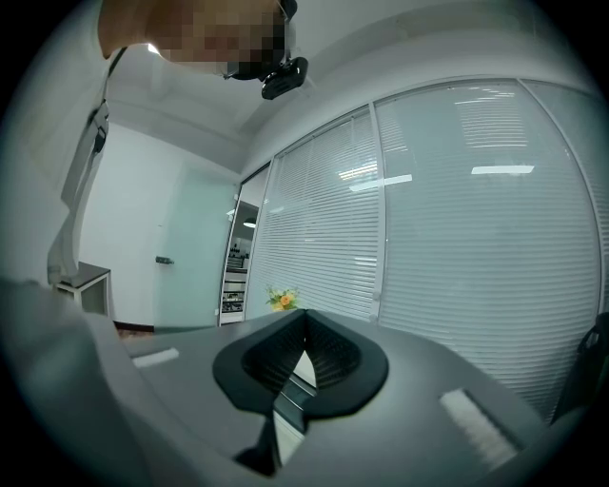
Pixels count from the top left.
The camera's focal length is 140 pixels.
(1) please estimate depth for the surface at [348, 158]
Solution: 79.0 centimeters
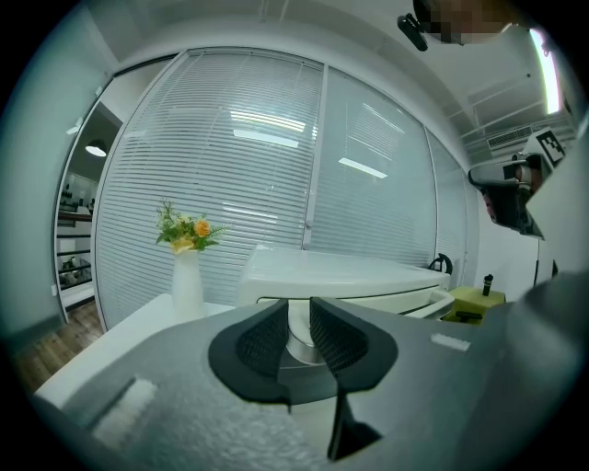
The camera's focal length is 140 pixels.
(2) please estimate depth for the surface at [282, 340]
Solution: 9.8 centimeters
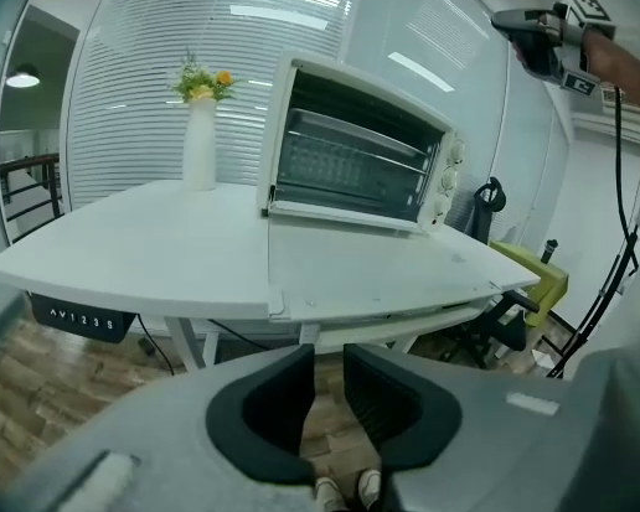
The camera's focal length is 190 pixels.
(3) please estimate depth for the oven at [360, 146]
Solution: 32.5 centimeters
